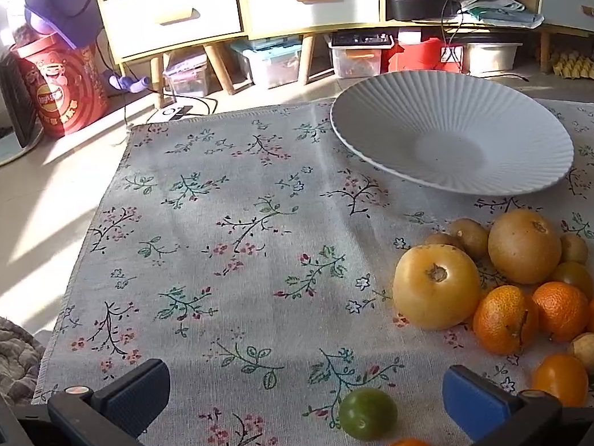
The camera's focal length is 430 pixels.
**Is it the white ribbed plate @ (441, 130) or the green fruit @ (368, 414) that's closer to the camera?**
green fruit

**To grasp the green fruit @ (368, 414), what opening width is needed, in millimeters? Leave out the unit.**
27

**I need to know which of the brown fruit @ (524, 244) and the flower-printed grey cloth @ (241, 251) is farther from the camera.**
flower-printed grey cloth

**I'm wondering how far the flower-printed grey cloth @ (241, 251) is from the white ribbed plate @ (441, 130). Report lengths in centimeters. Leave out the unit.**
22.2

